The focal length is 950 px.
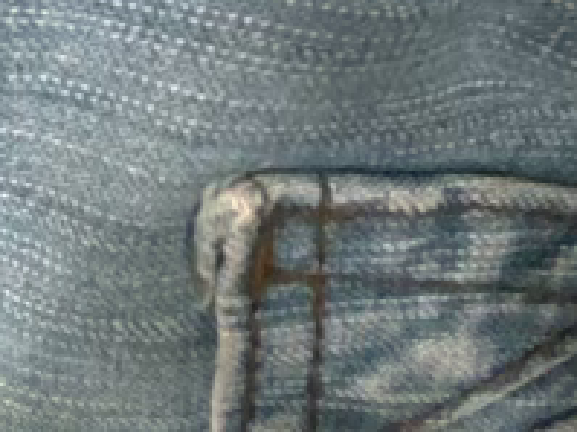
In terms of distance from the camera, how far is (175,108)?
83mm

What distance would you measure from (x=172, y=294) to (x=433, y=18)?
0.034 meters

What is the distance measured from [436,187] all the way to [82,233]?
33 millimetres

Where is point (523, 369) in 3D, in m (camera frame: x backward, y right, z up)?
(-0.095, 0.023, -0.015)

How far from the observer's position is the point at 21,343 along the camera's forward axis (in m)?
0.089

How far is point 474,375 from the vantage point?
0.095 m

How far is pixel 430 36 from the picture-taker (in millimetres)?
85

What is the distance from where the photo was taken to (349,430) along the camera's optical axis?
9.5cm

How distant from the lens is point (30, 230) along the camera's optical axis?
85 mm

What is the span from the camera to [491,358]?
0.095m

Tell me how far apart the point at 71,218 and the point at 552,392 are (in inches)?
1.98

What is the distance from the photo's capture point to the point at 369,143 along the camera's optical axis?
0.286 feet

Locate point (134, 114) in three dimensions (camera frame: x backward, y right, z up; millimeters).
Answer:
(-83, -14, 9)

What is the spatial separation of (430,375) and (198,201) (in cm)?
2.9

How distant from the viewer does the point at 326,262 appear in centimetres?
8.9

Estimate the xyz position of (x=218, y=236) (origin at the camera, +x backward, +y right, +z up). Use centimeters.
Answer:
(-8.7, -0.7, -0.2)

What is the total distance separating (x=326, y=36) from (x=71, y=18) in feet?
0.073

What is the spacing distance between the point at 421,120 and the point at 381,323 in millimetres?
20
